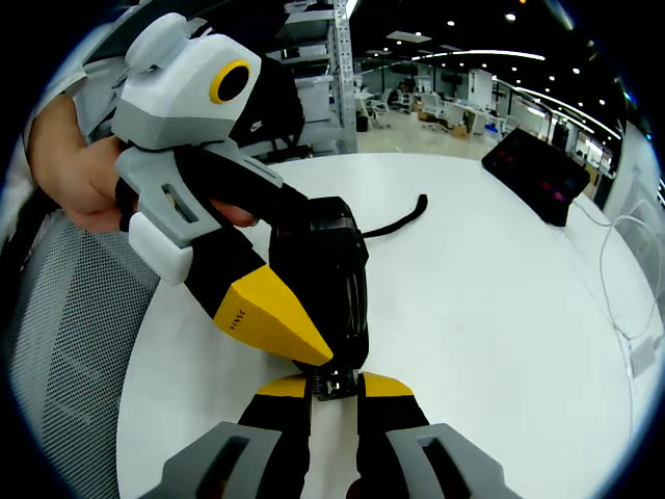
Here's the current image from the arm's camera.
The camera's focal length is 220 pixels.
- How far does the surface at (494,402) lie from the point of view of this shot?
a: 26 millimetres
b: 200 millimetres
c: 51 millimetres
d: 101 millimetres
- d
- How much is the distance from the black round-cased tape measure near (333,254) to the small metal end hook near (335,383)?
a: 76 millimetres
b: 152 millimetres
c: 108 millimetres
d: 215 millimetres
- a
- Is the surface at (170,267) farther from the camera than the small metal end hook near (335,383), or is it the other way around?
a: the surface at (170,267)
b: the small metal end hook near (335,383)
- b
- How much distance lies between the surface at (170,267) and the surface at (494,402), point to point?
a: 85 millimetres
b: 129 millimetres
c: 197 millimetres
- c
